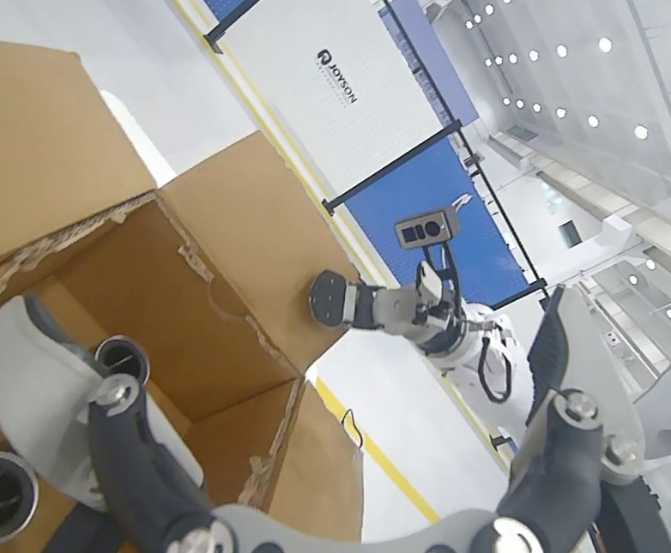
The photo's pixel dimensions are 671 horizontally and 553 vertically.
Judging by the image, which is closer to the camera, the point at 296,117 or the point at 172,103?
the point at 172,103

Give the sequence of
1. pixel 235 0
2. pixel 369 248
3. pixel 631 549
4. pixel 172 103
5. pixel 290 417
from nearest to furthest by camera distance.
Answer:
pixel 631 549
pixel 290 417
pixel 172 103
pixel 235 0
pixel 369 248

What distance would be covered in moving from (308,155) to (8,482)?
119.39 inches

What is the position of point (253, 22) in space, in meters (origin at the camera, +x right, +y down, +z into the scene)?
(-0.546, -1.689, 2.711)

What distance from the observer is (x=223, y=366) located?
431 mm

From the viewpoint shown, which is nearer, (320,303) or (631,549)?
(631,549)

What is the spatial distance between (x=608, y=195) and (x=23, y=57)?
8.458 metres

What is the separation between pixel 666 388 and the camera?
1.511 ft

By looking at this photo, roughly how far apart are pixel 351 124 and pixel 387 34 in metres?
0.617

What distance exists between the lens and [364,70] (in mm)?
2729

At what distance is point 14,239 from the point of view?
0.228 m

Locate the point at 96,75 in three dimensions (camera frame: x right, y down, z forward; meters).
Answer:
(-0.955, -0.801, 1.642)

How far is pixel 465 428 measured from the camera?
12.074 feet

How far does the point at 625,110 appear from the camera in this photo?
232.53 inches

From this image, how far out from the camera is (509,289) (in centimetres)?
337.0

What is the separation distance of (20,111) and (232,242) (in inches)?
7.96

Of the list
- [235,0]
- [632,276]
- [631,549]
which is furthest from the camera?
[632,276]

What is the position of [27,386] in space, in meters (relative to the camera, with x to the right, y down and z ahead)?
(-0.059, 0.021, 0.079)

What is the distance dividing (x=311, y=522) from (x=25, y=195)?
306 mm

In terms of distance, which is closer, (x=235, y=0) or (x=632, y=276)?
(x=235, y=0)

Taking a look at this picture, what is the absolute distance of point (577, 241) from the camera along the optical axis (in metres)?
6.568

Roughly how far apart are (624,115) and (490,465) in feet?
18.765

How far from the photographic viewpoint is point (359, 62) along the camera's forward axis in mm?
2708
